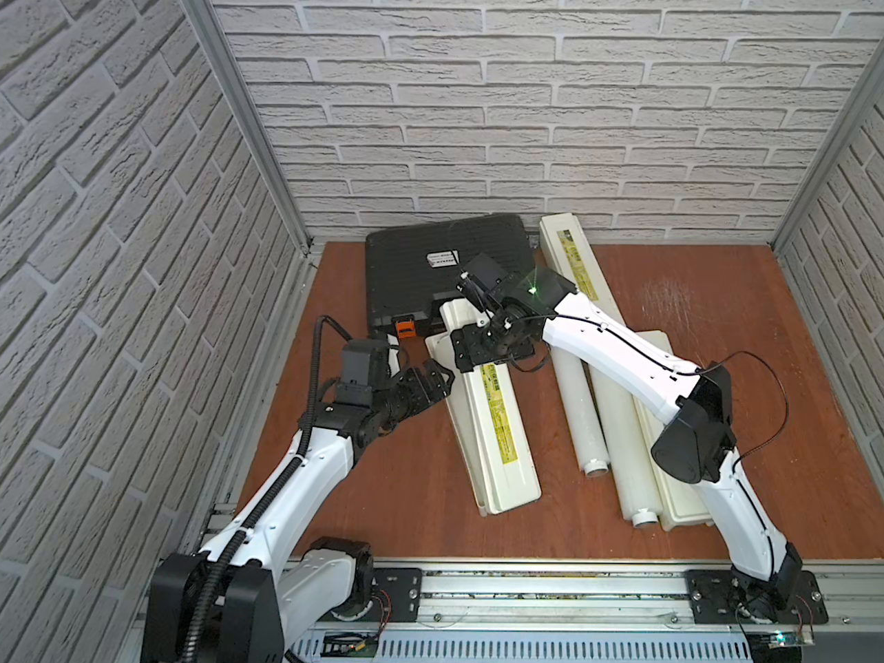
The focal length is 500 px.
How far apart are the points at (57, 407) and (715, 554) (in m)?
0.94
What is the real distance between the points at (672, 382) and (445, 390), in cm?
35.7
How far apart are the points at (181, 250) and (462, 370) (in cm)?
50.8
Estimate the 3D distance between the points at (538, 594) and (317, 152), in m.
0.95
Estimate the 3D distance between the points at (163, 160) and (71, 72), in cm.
18.0
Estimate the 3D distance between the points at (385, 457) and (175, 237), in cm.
50.5
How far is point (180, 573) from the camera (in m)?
0.41
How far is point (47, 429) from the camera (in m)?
0.59
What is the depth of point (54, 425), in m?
0.59
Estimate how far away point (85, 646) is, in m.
0.65
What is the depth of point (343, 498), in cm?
85.4
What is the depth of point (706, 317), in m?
1.10
